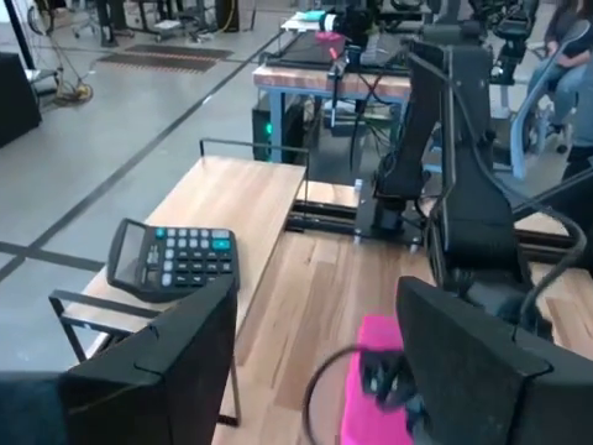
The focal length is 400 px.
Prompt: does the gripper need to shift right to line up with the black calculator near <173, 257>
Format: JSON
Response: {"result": false}

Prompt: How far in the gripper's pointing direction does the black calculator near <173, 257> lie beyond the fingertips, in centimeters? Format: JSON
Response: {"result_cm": 34.7}

